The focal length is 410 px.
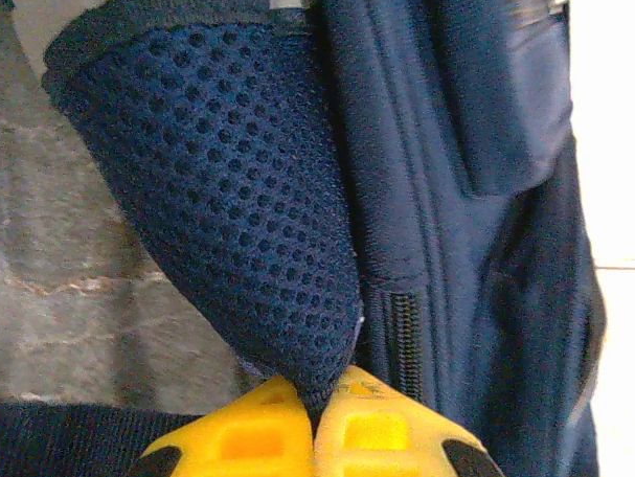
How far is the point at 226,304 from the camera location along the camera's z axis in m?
0.073

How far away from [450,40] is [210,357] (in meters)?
0.105

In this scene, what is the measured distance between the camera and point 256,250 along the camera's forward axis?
0.230ft

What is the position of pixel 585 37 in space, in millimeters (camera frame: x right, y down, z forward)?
(256, -193, 392)

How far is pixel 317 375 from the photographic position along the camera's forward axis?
0.078 m

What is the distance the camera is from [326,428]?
6.6cm

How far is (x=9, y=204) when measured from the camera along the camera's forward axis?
0.260ft

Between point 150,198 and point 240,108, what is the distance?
0.068 ft

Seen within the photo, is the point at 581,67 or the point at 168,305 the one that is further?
the point at 581,67

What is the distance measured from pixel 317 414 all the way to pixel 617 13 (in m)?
0.462

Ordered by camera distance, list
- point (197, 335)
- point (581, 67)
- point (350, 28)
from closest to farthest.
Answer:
point (350, 28), point (197, 335), point (581, 67)

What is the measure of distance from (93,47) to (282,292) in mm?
48

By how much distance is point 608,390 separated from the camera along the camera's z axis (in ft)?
2.187

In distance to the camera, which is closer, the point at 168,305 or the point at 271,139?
the point at 271,139

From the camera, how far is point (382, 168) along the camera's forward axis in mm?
96

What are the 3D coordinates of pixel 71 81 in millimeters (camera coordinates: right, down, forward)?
(-37, -24, 62)

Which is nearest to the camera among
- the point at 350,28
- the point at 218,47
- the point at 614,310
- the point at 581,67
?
the point at 218,47

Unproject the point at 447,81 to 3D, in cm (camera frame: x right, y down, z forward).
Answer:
(3.3, -4.0, 10.4)

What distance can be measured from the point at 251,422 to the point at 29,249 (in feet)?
0.184

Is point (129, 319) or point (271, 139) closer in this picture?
point (271, 139)

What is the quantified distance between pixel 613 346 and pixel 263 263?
82.2 cm

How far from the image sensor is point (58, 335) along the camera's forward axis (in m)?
0.086

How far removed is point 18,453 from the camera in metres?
0.079
